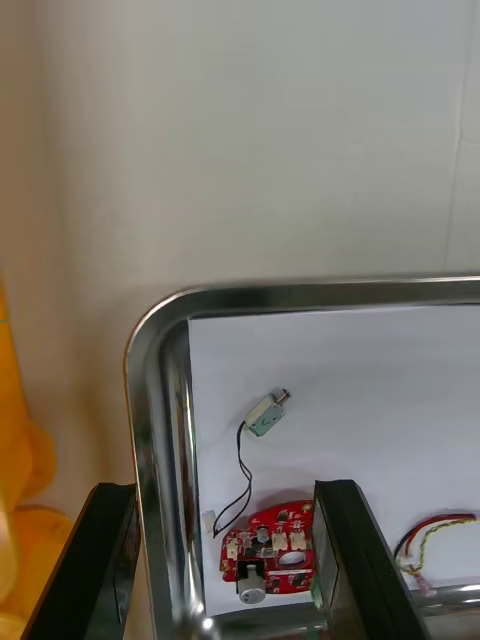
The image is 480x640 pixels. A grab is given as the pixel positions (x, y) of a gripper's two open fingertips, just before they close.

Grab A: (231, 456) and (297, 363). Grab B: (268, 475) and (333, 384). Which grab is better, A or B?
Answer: A

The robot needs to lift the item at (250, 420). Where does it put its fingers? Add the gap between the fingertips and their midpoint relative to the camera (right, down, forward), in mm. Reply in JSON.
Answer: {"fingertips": [[243, 392], [284, 430]], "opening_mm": 34, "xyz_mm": [19, 56, 219]}

